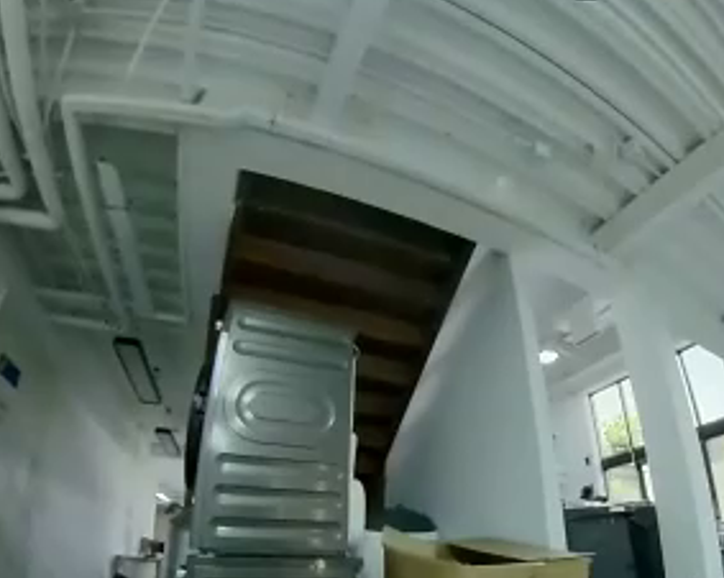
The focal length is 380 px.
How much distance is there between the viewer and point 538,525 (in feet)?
3.97

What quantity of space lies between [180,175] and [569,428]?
6.36m

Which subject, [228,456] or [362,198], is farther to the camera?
[362,198]

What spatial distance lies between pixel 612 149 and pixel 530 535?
6.204 ft

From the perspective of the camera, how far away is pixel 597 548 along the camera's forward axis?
1254 millimetres

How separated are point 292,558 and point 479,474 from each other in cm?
109.6

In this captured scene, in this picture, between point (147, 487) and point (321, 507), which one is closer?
point (321, 507)

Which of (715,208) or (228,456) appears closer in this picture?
(228,456)

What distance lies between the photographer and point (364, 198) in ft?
6.11

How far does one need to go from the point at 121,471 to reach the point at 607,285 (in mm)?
5011

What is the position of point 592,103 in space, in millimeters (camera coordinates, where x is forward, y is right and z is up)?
(1585, 963, 899)

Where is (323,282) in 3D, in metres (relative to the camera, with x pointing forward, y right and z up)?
(2.157, -0.205, 0.037)

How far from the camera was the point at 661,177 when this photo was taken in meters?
1.78

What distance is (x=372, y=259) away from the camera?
2242 millimetres

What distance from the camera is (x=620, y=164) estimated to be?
1.81 m

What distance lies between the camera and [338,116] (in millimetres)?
1660

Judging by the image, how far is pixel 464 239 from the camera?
2.20m

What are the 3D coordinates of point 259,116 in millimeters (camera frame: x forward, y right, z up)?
(1567, -400, 680)

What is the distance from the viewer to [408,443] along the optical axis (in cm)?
249.6

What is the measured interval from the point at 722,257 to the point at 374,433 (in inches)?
111.54

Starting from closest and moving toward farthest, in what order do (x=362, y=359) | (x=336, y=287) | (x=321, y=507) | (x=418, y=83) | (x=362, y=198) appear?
(x=321, y=507)
(x=418, y=83)
(x=362, y=198)
(x=336, y=287)
(x=362, y=359)

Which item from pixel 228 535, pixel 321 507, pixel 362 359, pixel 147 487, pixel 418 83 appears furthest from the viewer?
pixel 147 487

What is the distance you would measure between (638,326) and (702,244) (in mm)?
840
